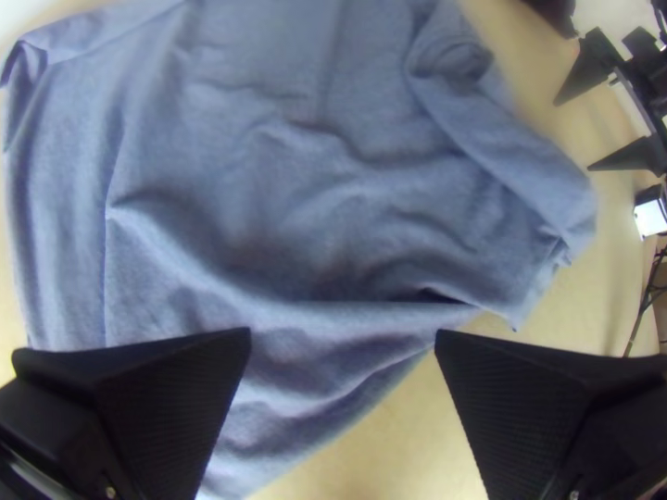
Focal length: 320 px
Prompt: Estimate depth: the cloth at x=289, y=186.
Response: About 198 millimetres

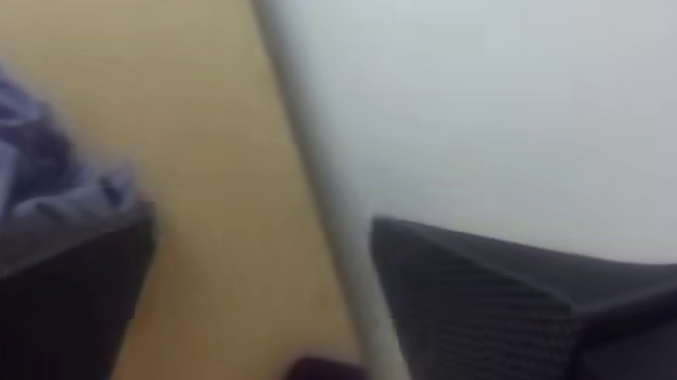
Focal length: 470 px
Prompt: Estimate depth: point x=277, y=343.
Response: About 550 millimetres

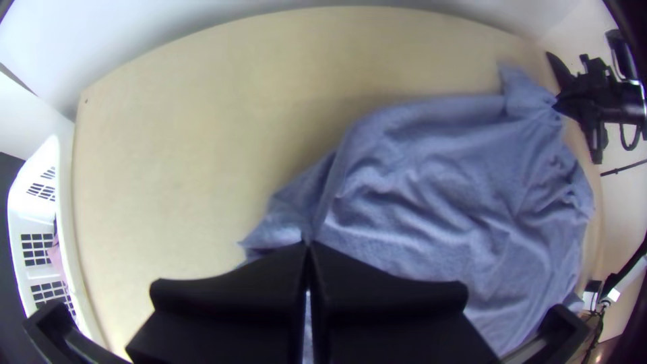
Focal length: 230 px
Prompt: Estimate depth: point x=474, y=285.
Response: About 185 millimetres

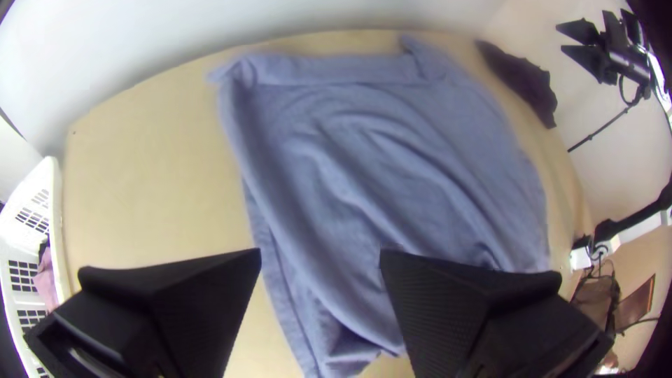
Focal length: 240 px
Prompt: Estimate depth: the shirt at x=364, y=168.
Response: About 299 millimetres

